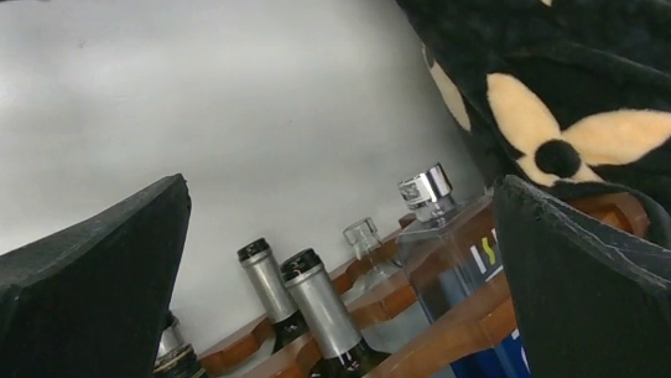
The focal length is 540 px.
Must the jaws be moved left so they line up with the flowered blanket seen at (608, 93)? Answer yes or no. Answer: no
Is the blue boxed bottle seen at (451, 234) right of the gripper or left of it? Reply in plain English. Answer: Right.
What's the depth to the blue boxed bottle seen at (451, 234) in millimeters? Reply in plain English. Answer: Close to 354 millimeters.
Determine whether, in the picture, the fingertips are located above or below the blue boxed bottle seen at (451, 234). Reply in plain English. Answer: In the picture, the fingertips are above the blue boxed bottle seen at (451, 234).
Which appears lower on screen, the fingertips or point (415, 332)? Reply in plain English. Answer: Point (415, 332) is lower in the photo.
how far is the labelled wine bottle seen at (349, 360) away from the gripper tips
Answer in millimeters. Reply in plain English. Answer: The gap is 238 millimeters.
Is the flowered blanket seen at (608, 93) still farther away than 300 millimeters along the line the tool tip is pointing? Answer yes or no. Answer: no
